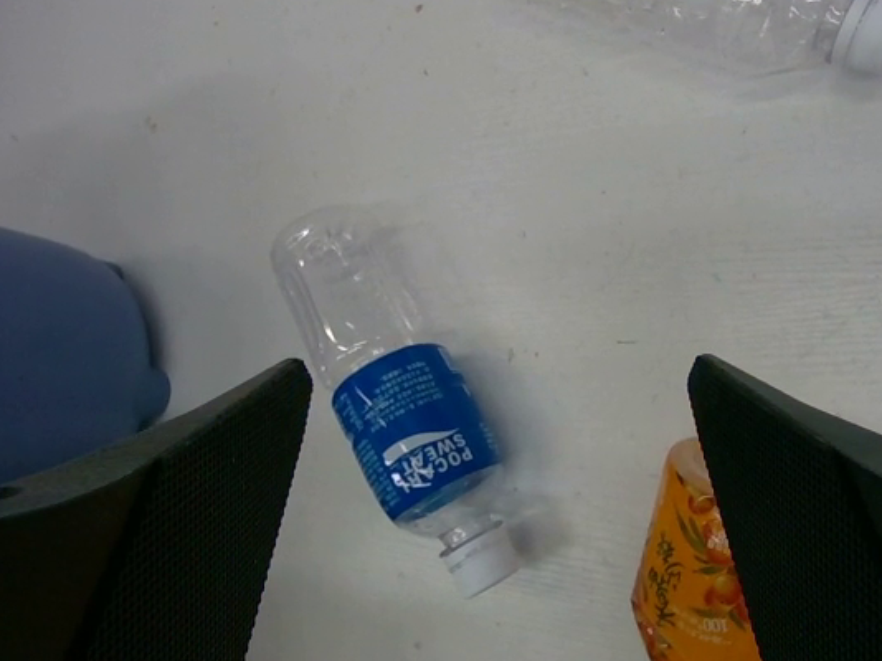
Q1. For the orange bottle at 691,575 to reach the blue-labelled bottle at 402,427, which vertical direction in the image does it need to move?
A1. Up.

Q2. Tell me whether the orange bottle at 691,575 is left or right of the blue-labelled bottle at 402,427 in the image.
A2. Right.

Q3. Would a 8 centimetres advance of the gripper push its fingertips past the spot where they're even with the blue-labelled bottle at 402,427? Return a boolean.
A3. True

